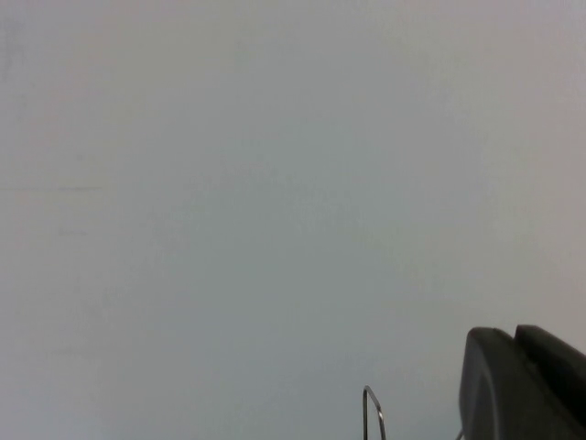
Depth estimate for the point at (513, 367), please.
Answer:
around 9.2 centimetres
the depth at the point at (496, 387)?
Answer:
around 8.9 centimetres
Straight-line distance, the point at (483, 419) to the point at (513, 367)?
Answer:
around 1.4 centimetres
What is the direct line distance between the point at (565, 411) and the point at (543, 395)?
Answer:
around 0.4 centimetres
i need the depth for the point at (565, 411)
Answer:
around 8.2 centimetres
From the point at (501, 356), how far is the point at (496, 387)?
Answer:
around 0.9 centimetres
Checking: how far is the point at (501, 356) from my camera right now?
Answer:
around 9.6 centimetres
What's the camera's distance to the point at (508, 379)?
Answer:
around 8.9 centimetres
